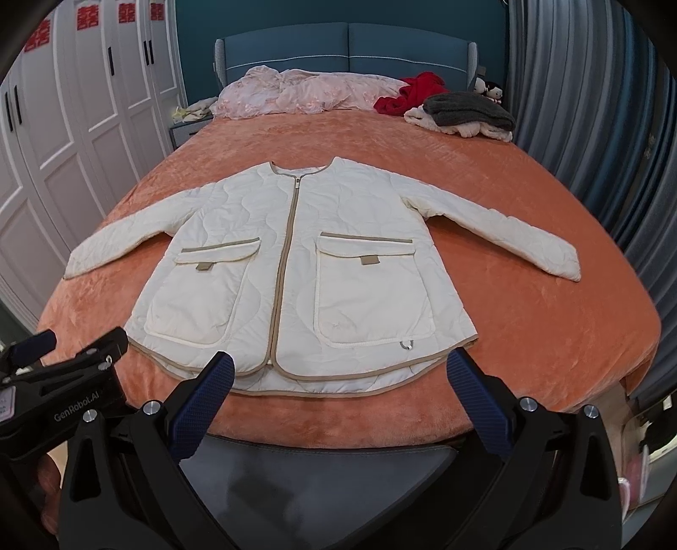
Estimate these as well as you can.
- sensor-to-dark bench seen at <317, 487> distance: 21 cm
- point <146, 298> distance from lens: 34 cm
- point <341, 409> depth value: 26 cm
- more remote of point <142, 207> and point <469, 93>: point <469, 93>
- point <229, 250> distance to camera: 41 cm
